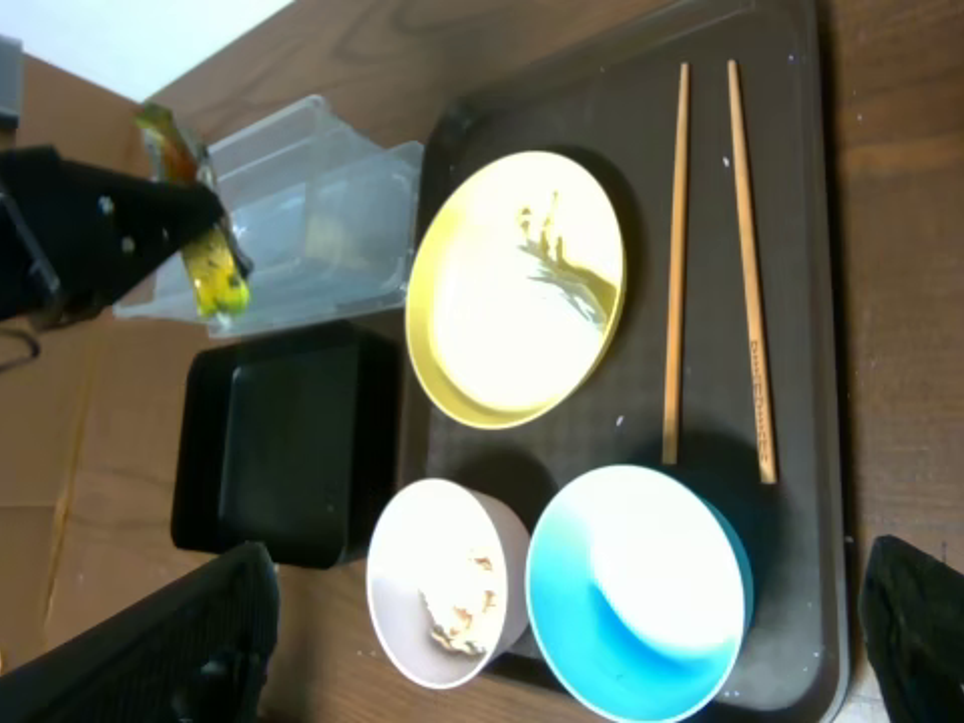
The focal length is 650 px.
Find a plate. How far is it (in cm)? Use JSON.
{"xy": [515, 298], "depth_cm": 44.5}
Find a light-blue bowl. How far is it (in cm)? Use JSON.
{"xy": [639, 583], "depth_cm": 35.6}
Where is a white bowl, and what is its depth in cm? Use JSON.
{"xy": [438, 519], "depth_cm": 42.3}
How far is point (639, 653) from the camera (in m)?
0.345
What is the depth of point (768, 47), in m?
0.361
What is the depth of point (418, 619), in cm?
42.2
